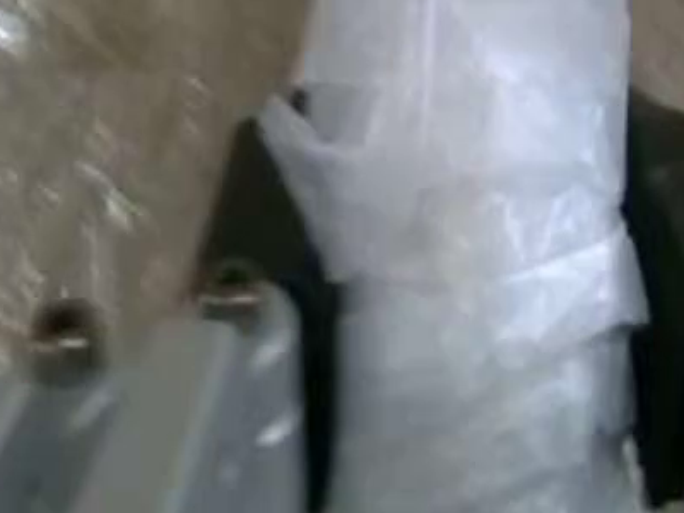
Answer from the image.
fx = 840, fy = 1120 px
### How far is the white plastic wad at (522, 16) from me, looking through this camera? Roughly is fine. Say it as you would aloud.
ten centimetres

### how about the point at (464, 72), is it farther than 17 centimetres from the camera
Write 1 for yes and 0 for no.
0

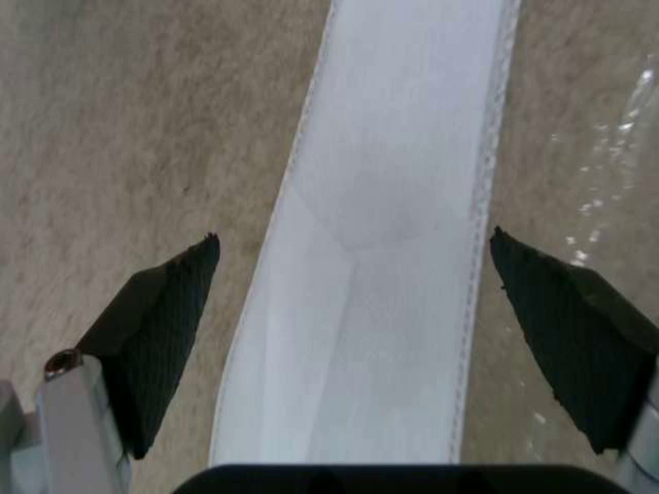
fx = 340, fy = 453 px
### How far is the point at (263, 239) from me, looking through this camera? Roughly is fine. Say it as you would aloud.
seventeen centimetres

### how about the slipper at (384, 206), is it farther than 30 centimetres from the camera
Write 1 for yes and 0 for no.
0

